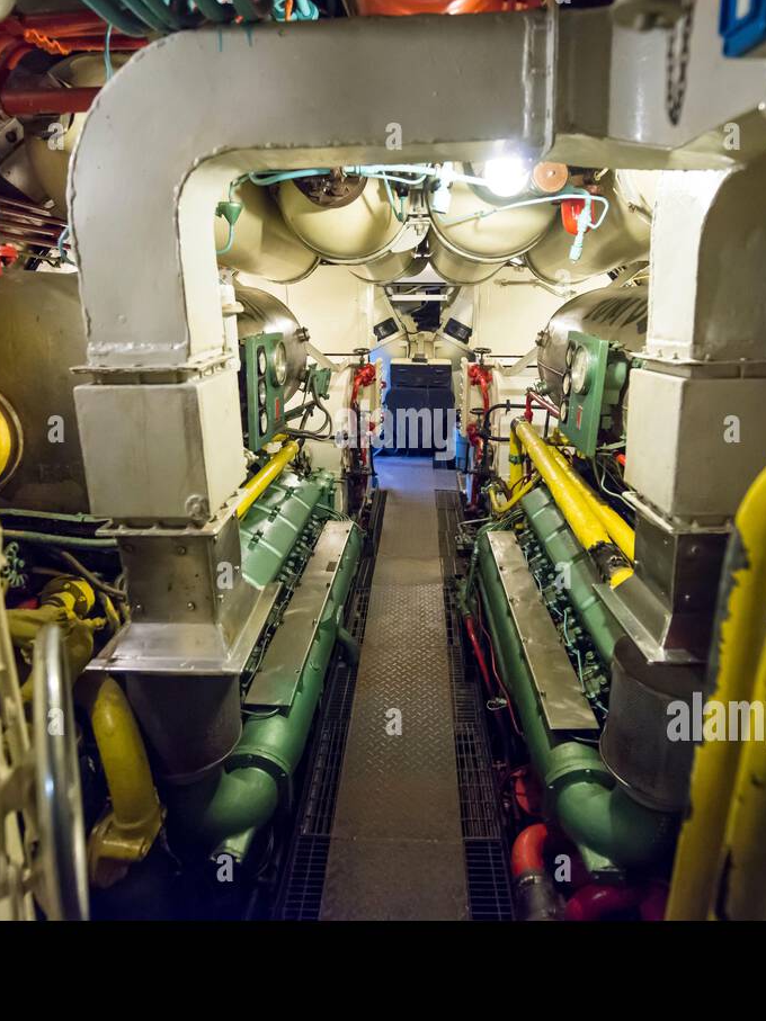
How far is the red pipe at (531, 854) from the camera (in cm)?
321.5
